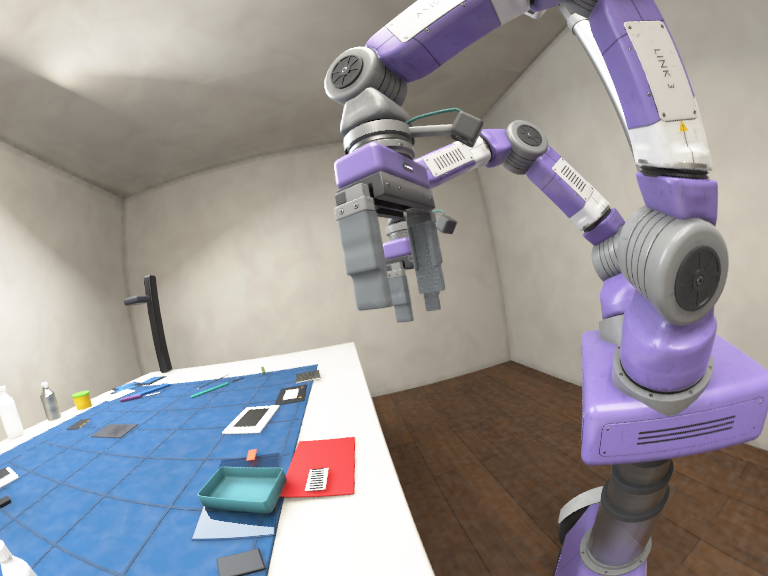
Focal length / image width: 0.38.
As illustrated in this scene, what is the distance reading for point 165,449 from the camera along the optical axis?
56.9cm

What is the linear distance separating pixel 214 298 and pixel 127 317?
1160 mm

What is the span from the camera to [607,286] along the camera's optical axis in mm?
492

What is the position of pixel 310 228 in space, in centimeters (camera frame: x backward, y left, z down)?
(-269.4, 70.0, -56.7)

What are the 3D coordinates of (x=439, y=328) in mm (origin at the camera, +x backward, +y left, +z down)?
(-2873, -554, 404)

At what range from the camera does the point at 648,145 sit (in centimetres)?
17.1

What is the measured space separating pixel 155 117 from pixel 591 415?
104.99 inches

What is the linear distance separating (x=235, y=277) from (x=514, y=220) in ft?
8.91

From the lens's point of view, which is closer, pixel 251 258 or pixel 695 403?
pixel 695 403

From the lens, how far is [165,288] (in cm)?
245.0

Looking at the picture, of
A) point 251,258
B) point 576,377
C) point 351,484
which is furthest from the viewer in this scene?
point 251,258

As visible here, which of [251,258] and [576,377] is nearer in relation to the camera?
[576,377]

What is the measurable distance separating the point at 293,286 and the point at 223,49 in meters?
2.07

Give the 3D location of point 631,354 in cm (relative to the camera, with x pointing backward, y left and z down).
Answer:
(-25.3, -29.2, 7.8)

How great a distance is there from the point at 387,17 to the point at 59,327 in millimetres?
3241

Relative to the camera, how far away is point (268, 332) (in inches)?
103.23

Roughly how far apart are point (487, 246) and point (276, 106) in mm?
2428

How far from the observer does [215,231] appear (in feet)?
8.35

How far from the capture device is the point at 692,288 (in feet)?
0.55

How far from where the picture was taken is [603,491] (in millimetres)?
389

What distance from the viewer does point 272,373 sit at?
1354mm

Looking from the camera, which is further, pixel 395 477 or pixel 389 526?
pixel 395 477

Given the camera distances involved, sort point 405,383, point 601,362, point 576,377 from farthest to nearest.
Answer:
point 405,383, point 576,377, point 601,362
